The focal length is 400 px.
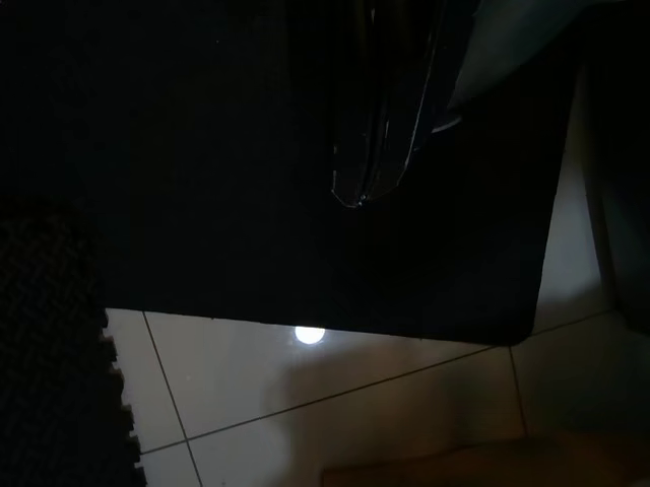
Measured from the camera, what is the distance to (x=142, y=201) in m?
0.56

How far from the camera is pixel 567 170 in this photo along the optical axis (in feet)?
2.11

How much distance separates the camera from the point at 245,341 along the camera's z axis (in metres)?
0.61

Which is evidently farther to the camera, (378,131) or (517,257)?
(517,257)

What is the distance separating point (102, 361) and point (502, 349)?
61.5 cm

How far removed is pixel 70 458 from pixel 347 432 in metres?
0.39

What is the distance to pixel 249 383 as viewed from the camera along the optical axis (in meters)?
0.61

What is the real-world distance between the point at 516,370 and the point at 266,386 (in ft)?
1.37

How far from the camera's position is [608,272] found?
0.68m

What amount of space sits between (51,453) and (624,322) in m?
0.89

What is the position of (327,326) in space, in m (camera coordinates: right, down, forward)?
(0.001, 0.120, 0.619)

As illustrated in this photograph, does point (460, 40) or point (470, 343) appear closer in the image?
point (460, 40)

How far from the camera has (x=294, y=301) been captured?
1.991ft

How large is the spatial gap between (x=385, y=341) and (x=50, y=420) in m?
0.46

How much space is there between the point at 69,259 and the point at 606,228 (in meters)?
0.81

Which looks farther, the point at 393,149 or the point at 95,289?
the point at 95,289

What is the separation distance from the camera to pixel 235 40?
1.818ft

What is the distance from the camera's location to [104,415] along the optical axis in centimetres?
55.0

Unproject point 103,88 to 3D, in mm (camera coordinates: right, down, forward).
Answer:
(-305, -217, 543)

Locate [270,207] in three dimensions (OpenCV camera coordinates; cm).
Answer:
(-8.2, -5.9, 58.7)

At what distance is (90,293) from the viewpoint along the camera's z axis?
0.55 metres
